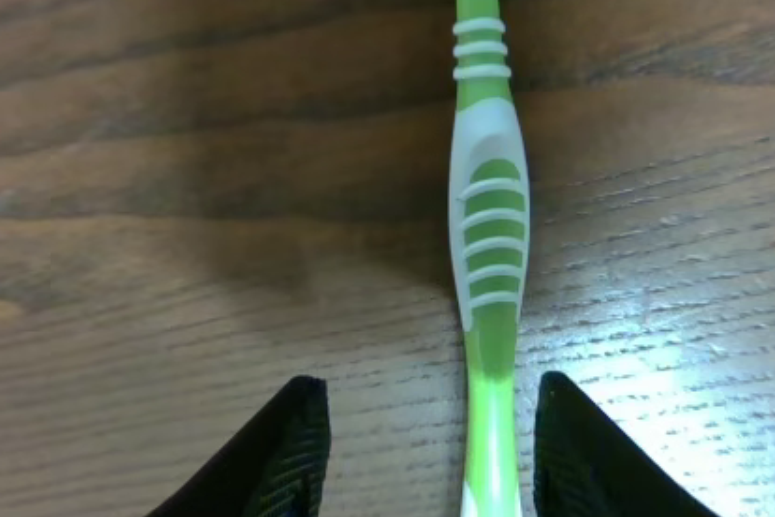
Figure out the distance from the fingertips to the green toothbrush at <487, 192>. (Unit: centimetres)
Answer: 3.6
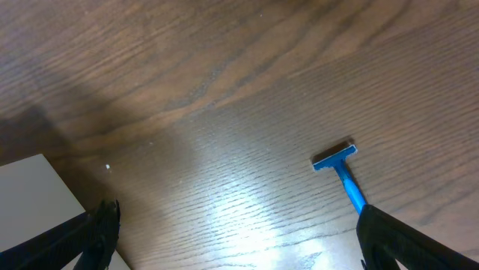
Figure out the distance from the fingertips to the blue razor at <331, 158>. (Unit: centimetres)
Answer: 16.0
